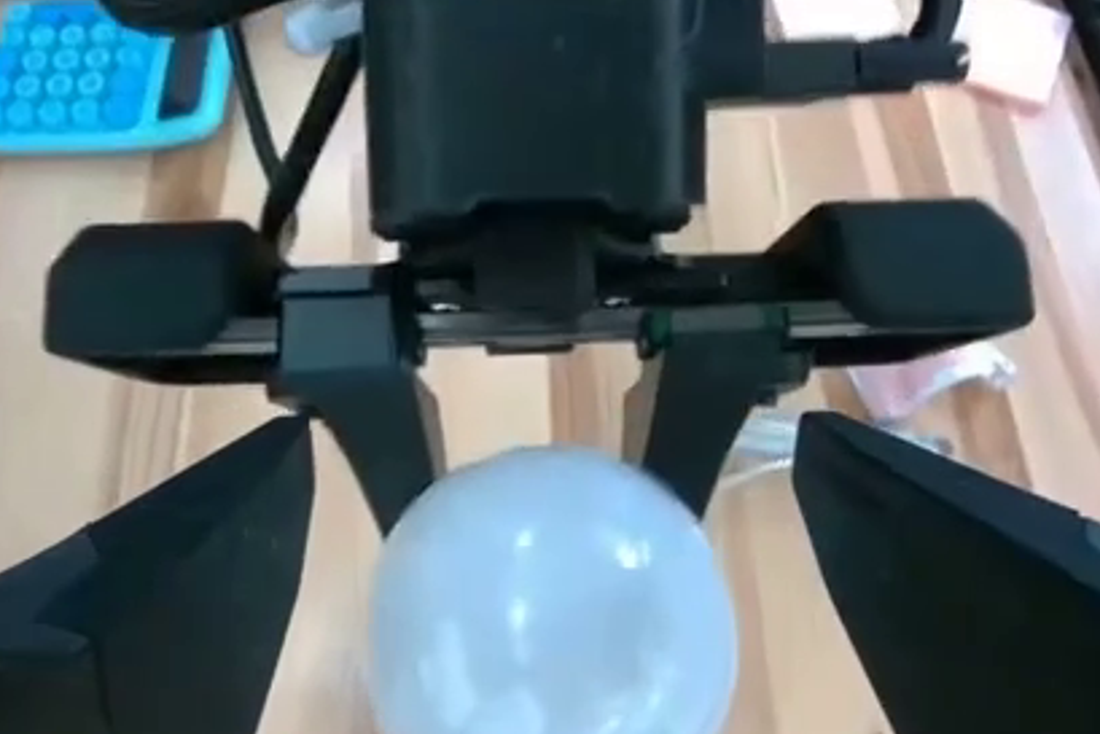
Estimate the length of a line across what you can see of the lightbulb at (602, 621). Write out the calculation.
Actual span ≈ 5.6 cm
Opposite edges: (372, 621), (732, 621)
Span in pixels = 732 − 372 = 360 px
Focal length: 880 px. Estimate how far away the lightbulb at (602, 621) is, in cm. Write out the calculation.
Depth = focal length × actual span ÷ span in pixels = 880 × 5.6 ÷ 360 = 13.7 cm
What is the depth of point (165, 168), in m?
0.522
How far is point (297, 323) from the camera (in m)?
0.169
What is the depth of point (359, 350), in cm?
16.7
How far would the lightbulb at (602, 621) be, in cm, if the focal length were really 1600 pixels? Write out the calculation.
Depth = focal length × actual span ÷ span in pixels = 1600 × 5.6 ÷ 360 = 24.9 cm
